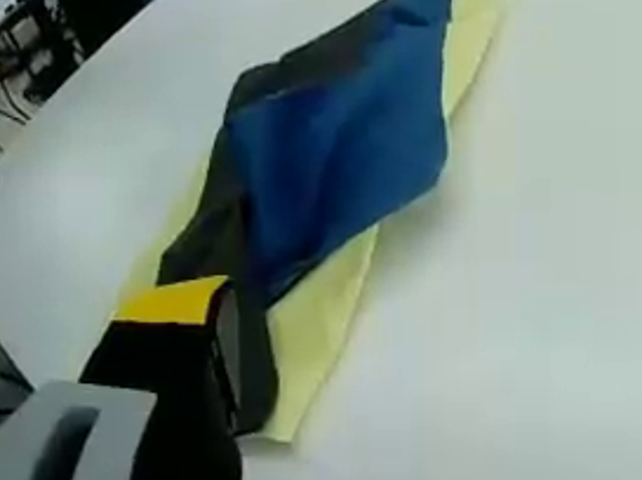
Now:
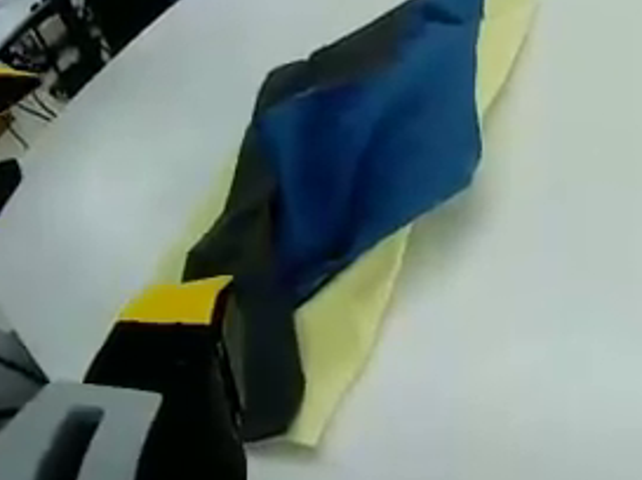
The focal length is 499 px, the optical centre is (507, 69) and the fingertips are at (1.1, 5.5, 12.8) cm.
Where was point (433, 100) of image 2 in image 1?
[399, 102]
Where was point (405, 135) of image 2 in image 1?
[371, 137]
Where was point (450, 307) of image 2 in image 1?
[418, 305]
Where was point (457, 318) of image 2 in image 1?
[425, 316]
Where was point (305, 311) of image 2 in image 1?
[277, 310]
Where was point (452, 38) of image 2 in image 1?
[419, 41]
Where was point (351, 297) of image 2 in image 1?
[321, 296]
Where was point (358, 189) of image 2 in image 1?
[326, 190]
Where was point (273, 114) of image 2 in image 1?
[245, 115]
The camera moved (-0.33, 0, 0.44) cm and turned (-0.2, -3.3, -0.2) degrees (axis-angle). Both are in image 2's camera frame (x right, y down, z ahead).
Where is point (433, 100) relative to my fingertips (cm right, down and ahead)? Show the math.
In image 1: (399, 102)
Lens distortion: small
Corrected for the turn = (399, 102) rotated by (0.2, 3.3, 0.2) degrees = (429, 100)
Parallax in x = 429 - 433 = -4 px, too small to triangulate
Depth ~ 27.1 cm
Right of the camera = (x - centre x) * depth / focal length = (433 - 507) * 27.1 / 499 = -4.0 cm
Down from the camera = (y - centre y) * depth / focal length = (100 - 69) * 27.1 / 499 = 1.7 cm
From the fingertips = (right, down, depth) - fingertips = (-4.0, 1.7, 27.1) - (1.1, 5.5, 12.8) = (-5.1, -3.8, 14.3) cm
Between the fingers? no
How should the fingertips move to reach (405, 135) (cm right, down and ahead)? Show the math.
In image 1: (371, 137)
Lens distortion: small
Corrected for the turn = (371, 137) rotated by (0.2, 3.3, 0.2) degrees = (401, 134)
Parallax in x = 401 - 405 = -4 px, too small to triangulate
Depth ~ 24.8 cm
Right of the camera = (x - centre x) * depth / focal length = (405 - 507) * 24.8 / 499 = -5.1 cm
Down from the camera = (y - centre y) * depth / focal length = (135 - 69) * 24.8 / 499 = 3.3 cm
From the fingertips = (right, down, depth) - fingertips = (-5.1, 3.3, 24.8) - (1.1, 5.5, 12.8) = (-6.2, -2.2, 12.0) cm
Between the fingers? no
